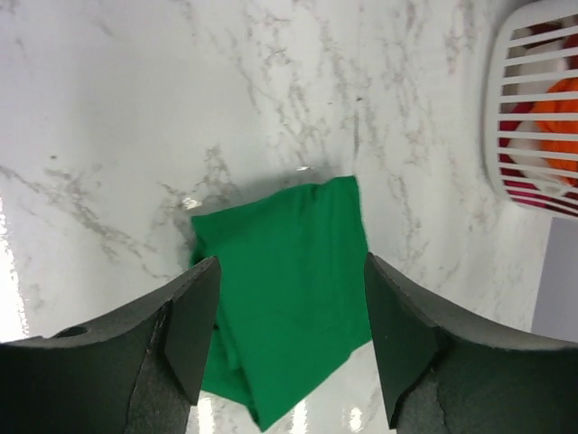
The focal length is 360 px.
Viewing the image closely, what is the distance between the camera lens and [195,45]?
0.26m

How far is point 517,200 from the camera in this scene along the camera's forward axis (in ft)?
1.64

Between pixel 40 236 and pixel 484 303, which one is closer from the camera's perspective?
pixel 40 236

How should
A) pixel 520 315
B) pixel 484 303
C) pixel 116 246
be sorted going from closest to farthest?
pixel 116 246
pixel 484 303
pixel 520 315

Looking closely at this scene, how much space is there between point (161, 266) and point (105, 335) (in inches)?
8.88

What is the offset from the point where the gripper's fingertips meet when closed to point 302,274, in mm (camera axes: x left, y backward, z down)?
(-10, -172, 32)

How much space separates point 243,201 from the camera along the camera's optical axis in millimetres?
311

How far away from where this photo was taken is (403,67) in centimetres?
38.0

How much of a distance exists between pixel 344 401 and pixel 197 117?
1.253 ft

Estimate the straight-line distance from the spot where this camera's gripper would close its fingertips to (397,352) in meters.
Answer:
0.06

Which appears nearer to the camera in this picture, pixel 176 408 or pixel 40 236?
pixel 176 408

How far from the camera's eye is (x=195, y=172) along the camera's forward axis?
28.3 cm

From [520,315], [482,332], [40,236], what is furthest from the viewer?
[520,315]

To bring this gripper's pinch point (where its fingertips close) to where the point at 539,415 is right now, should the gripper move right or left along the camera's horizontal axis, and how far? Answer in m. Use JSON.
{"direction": "right", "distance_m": 0.035}

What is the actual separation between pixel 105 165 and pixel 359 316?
282 mm

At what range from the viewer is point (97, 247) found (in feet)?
0.83

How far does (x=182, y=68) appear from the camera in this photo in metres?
0.26

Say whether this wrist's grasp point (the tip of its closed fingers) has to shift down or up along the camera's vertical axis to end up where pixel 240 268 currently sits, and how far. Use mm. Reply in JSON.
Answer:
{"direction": "down", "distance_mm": 21}

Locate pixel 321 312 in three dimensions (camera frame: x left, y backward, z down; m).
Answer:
(-0.028, -0.353, 0.093)

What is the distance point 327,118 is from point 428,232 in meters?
0.22

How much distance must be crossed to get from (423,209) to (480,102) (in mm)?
168

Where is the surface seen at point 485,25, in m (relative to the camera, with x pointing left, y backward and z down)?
(-0.241, -0.441, -0.243)

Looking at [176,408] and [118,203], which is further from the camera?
[118,203]

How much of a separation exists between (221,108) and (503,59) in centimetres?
36.9

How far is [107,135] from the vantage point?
243mm

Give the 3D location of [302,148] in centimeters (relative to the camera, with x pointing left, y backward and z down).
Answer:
(-0.8, -33.3, -6.6)

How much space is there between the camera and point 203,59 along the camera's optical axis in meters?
0.27
